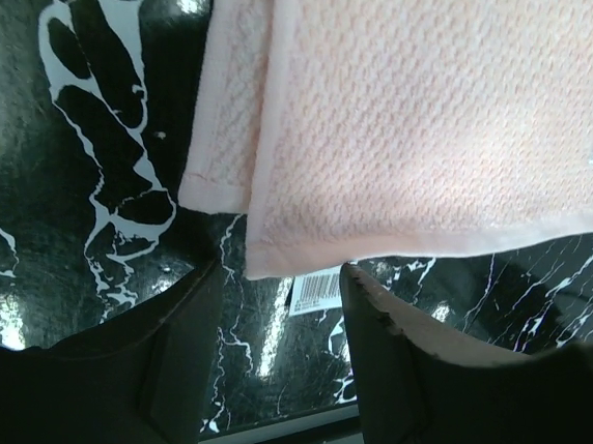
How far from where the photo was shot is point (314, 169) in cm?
13.6

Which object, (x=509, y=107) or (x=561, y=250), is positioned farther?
(x=561, y=250)

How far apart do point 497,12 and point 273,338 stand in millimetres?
156

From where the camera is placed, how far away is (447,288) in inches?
8.89

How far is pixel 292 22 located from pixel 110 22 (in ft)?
0.153

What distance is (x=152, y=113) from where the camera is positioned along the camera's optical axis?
0.375 feet

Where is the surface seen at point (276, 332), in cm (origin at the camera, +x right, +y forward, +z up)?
(-0.9, 18.8, -5.2)

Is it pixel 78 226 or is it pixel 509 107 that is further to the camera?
pixel 509 107

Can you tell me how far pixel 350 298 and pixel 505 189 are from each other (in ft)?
0.337

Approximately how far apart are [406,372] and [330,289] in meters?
0.114

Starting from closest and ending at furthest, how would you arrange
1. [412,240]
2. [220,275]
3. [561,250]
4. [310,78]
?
[310,78] → [220,275] → [412,240] → [561,250]

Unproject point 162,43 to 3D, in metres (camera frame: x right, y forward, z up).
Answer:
(-0.036, 0.106, 0.047)

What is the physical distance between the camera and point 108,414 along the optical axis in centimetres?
5.9

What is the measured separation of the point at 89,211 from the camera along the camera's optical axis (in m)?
0.122

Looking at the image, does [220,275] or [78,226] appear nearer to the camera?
[78,226]

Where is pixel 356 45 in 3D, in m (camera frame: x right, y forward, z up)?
(0.018, 0.121, 0.053)

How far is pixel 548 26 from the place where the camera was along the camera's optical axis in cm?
14.7

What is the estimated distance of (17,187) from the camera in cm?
11.0

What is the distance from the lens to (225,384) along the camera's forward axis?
193 mm

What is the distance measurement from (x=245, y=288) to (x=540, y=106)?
14.1 cm

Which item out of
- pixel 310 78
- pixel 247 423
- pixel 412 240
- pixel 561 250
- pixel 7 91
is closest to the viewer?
pixel 7 91

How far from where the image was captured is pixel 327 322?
0.652 ft

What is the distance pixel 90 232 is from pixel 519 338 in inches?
11.98
